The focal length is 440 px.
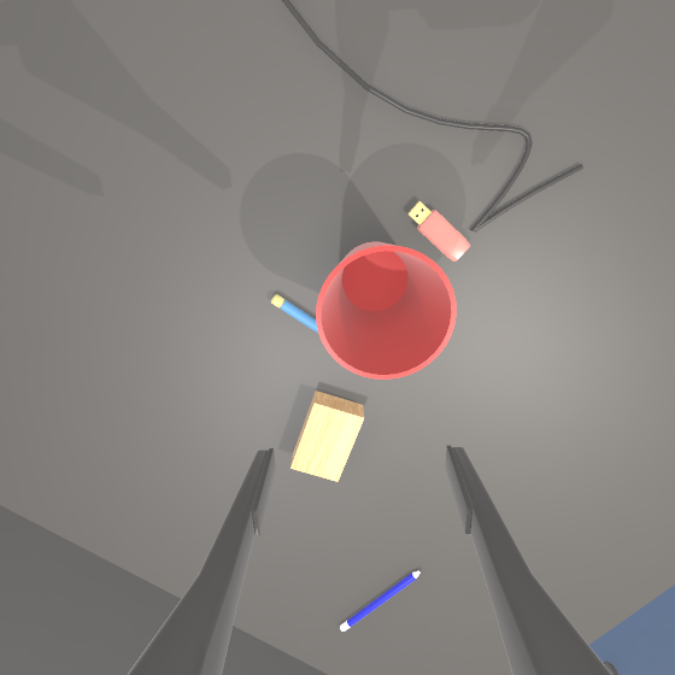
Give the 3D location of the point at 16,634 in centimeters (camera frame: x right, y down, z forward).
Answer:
(-33.0, 30.5, 45.4)

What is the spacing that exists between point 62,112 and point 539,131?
323mm

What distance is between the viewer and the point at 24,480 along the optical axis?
406 millimetres

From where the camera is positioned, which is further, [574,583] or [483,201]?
[574,583]

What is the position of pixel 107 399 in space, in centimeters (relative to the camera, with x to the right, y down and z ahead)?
(-19.5, 5.3, 37.5)

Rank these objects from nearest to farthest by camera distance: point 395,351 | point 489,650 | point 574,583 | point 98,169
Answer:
1. point 395,351
2. point 98,169
3. point 574,583
4. point 489,650

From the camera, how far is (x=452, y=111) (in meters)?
0.296

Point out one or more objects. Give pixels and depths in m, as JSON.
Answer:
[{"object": "block", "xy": [327, 436], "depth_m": 0.362}, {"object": "plug", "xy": [439, 232], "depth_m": 0.314}, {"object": "cup", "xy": [386, 311], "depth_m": 0.337}, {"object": "pen", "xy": [294, 312], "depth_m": 0.338}]

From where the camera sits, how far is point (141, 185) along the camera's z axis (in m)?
0.314

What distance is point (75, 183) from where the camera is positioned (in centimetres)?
31.4

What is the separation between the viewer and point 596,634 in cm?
47.1

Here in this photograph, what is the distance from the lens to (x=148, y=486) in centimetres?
40.7

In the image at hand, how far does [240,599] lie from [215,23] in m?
0.502

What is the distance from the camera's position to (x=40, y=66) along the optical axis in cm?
28.9

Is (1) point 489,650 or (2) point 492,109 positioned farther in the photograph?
(1) point 489,650

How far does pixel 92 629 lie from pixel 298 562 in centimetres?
26.9

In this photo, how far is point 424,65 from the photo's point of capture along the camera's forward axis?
287 mm

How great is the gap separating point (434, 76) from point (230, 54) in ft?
0.436
